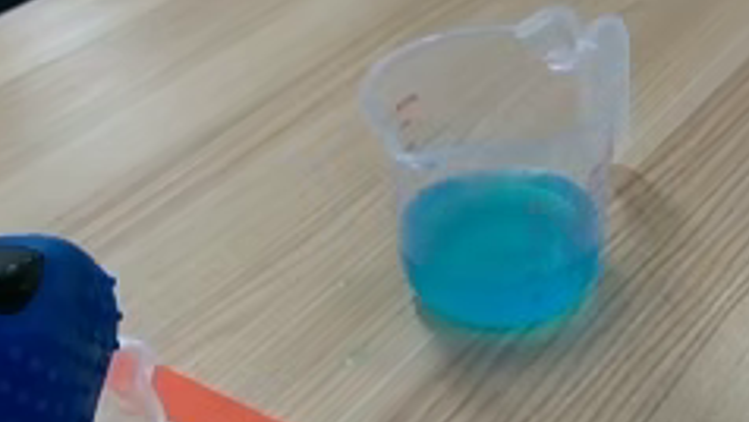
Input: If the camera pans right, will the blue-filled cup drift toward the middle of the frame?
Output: yes
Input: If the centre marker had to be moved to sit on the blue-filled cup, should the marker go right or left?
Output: right
